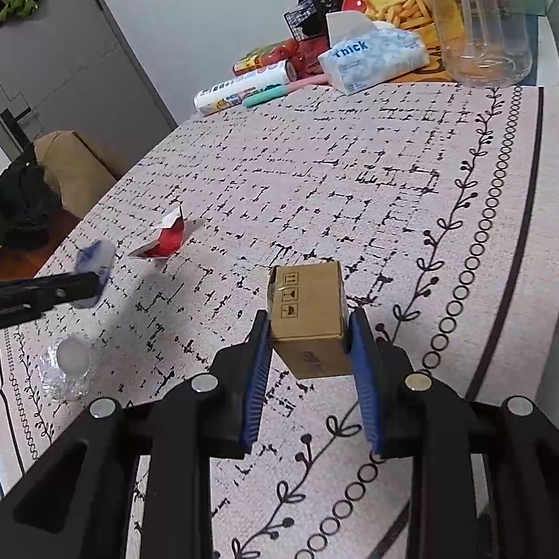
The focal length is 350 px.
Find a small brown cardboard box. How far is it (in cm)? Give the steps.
Location: (306, 297)
Opposite edges: (270, 324), (345, 317)
Size in the image = sqrt((345 - 270)^2 + (324 - 317)^2) = 75 px
True size ≈ 2.5 cm
Distance = focal length * true size / size in the image = 350 * 2.5 / 75 = 11.7 cm
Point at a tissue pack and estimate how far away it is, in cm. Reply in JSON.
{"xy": [375, 56], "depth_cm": 41.7}
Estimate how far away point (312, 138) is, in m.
0.393
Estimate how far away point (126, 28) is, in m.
1.419
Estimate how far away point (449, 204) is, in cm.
24.5
